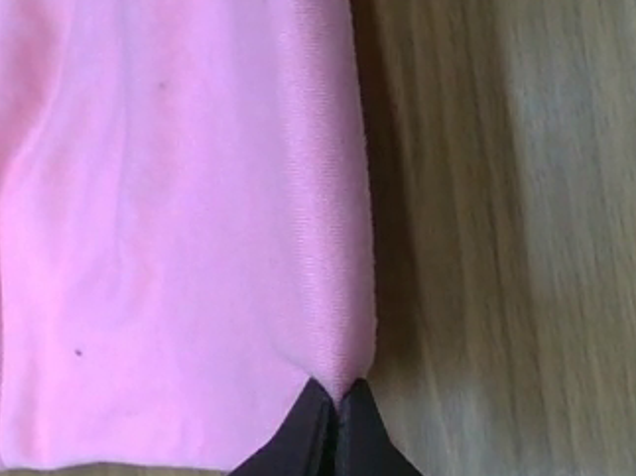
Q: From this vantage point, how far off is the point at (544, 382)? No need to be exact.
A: Approximately 194 mm.
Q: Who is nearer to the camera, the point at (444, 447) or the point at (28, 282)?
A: The point at (444, 447) is closest.
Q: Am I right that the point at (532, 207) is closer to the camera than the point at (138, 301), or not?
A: yes
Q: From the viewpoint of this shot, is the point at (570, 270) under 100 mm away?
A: no
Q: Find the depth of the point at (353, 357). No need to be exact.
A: It's 152 mm away.
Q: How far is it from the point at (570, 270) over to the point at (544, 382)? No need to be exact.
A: That's roughly 30 mm.
